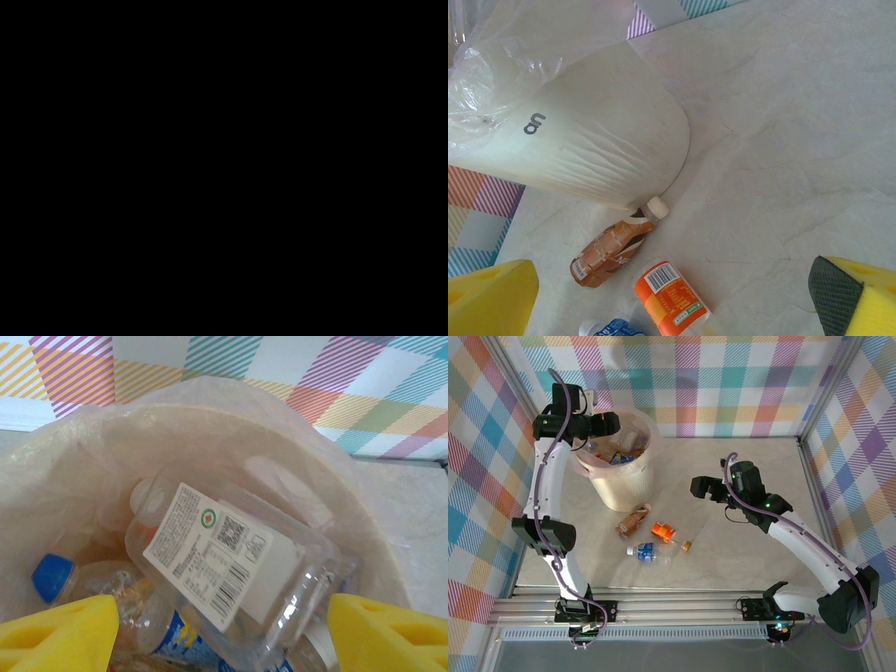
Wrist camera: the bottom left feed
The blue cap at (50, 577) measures 2.1 centimetres across.
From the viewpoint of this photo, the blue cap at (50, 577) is 17.6 centimetres away.
